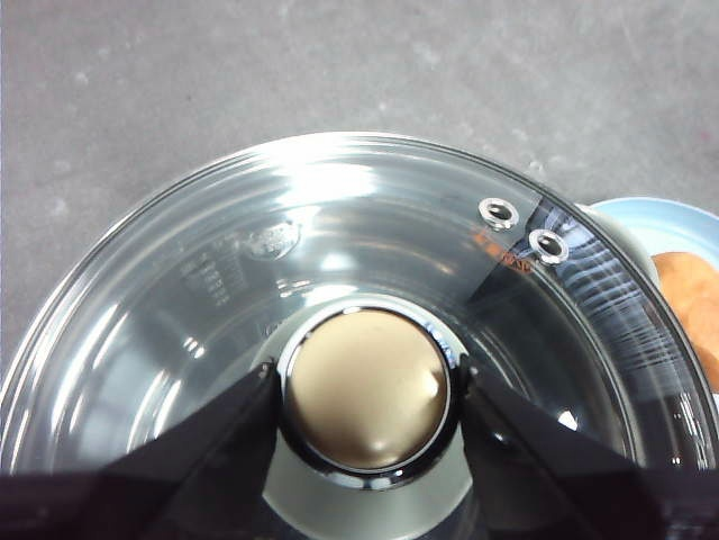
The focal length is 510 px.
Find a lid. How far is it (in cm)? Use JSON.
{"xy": [306, 224], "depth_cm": 22.9}
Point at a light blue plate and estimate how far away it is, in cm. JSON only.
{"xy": [665, 225], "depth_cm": 38.1}
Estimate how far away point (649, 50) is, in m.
0.48
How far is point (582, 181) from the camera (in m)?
0.41
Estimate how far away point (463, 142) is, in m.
0.42
